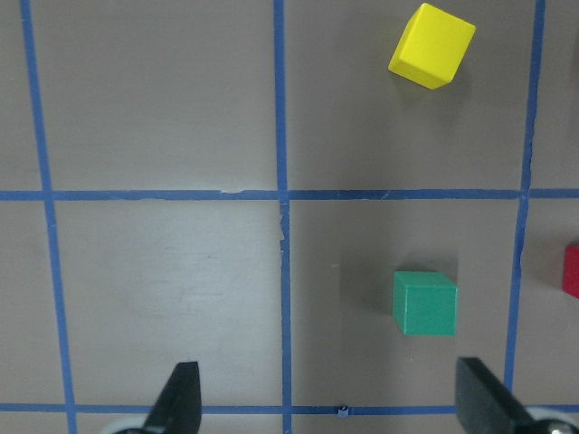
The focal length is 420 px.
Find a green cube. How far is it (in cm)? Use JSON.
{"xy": [425, 303], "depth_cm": 38.5}
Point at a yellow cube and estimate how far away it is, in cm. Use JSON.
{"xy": [435, 40], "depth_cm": 34.9}
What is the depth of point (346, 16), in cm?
39.1
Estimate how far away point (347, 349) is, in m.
0.45
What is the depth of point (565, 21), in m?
0.39
